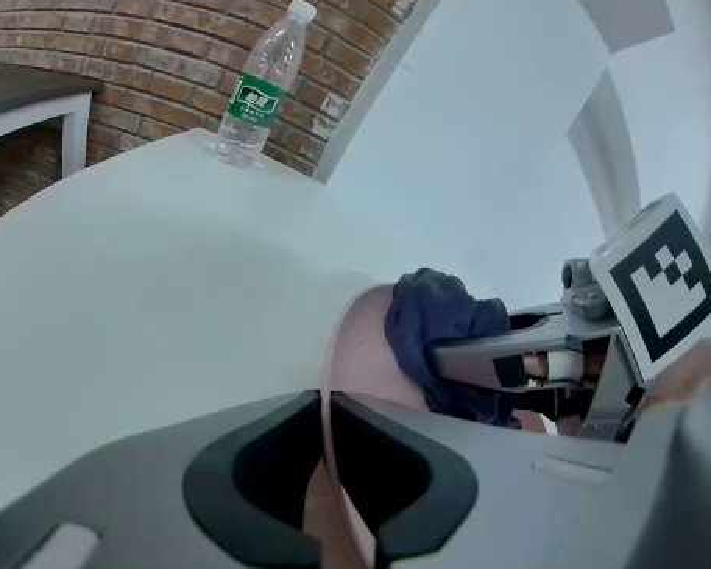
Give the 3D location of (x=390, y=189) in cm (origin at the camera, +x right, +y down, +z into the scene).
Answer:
(7.4, -19.3, 46.1)

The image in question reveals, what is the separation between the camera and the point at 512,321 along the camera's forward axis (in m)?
0.177

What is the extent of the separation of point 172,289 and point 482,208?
61.3cm

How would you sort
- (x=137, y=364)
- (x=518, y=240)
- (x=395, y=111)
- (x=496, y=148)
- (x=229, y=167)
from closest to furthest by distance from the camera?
(x=137, y=364) < (x=229, y=167) < (x=395, y=111) < (x=496, y=148) < (x=518, y=240)

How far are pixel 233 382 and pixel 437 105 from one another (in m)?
0.508

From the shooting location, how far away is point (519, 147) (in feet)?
1.432

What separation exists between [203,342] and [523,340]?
174 mm

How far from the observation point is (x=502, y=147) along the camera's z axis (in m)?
0.433

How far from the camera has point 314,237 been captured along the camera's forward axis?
0.255 meters

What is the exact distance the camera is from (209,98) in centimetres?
40.2

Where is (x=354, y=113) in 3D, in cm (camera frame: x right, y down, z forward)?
(0.8, -35.7, 42.7)

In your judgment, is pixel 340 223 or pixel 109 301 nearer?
pixel 109 301

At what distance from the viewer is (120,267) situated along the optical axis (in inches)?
3.74

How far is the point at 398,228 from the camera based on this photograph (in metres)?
0.517

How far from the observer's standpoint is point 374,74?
399 millimetres

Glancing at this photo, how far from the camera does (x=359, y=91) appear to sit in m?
0.455

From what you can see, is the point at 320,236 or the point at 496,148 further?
the point at 496,148

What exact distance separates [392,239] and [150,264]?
0.371m

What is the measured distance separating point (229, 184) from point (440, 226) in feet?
1.514

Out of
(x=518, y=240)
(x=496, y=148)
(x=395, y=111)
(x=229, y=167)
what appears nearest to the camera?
(x=229, y=167)

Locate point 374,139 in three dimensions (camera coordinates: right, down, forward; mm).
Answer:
(41, -265, 393)

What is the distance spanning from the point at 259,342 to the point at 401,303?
4.32 inches

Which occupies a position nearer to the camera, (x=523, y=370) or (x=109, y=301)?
(x=109, y=301)
